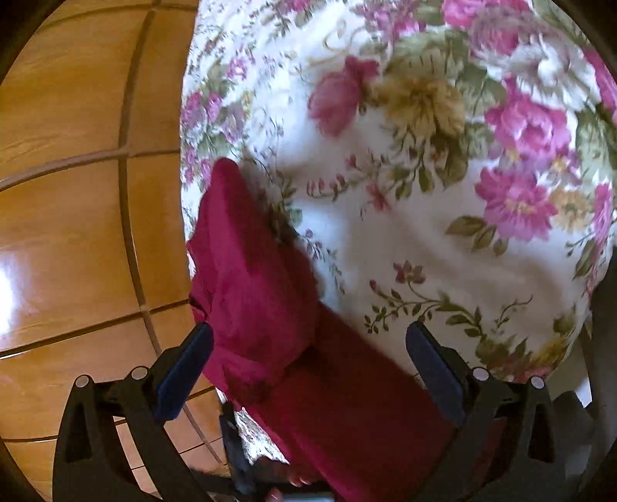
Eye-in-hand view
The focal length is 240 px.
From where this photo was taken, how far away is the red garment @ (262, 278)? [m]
0.167 metres
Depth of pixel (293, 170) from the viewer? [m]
0.174 metres
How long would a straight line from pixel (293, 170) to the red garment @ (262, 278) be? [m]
0.085 metres
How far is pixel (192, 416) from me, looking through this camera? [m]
0.651 metres
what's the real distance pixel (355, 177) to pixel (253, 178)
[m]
0.119 metres
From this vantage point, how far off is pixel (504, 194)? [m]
0.078 metres
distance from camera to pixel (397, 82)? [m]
0.100 metres
